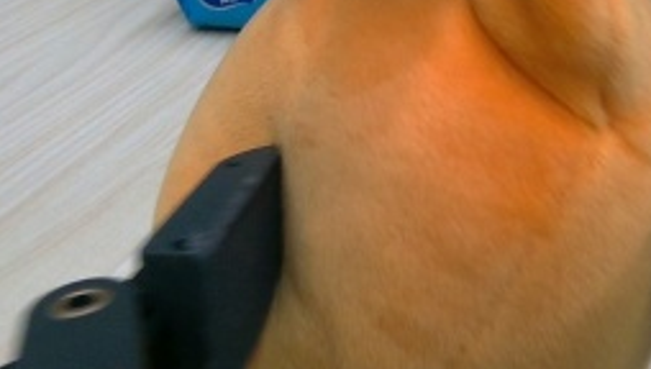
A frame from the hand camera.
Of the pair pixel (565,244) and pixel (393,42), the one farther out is pixel (393,42).
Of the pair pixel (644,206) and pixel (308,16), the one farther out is pixel (308,16).
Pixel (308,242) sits 8.2 cm from the camera.
